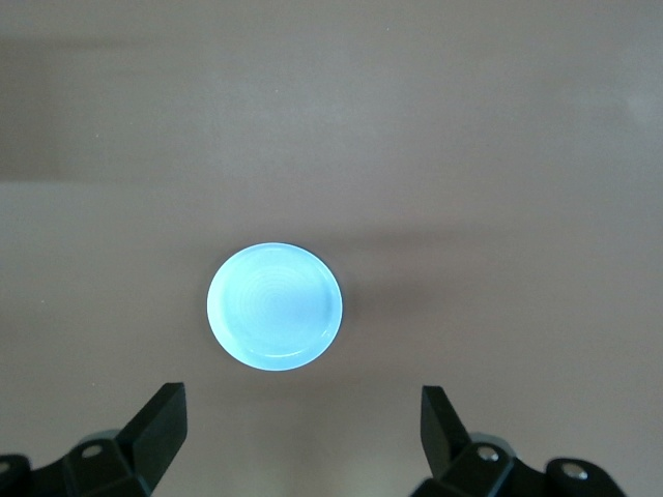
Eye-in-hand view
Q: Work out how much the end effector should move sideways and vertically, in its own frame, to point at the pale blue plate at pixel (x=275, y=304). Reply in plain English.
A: The alignment correction needed for the pale blue plate at pixel (x=275, y=304) in the gripper's own frame is 6.9 centimetres left and 6.4 centimetres down.
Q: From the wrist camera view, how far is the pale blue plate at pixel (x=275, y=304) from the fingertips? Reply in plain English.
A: The pale blue plate is located 40.8 centimetres from the end effector's fingertips.
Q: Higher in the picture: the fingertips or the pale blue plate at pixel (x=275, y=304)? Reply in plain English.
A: The pale blue plate at pixel (x=275, y=304) is higher in the picture.
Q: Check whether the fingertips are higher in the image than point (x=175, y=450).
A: Yes.
